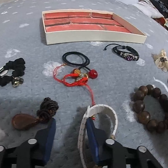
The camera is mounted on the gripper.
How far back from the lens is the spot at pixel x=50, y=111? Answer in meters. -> Approximately 0.133 m.
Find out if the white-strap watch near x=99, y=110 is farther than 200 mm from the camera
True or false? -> False.
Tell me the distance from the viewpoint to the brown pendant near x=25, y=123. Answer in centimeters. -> Approximately 12.0 cm.
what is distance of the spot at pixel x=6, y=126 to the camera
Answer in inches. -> Approximately 4.5 in.
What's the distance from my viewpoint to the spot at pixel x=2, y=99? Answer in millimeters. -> Approximately 139 mm.
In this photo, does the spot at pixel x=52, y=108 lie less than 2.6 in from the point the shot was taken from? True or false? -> False.
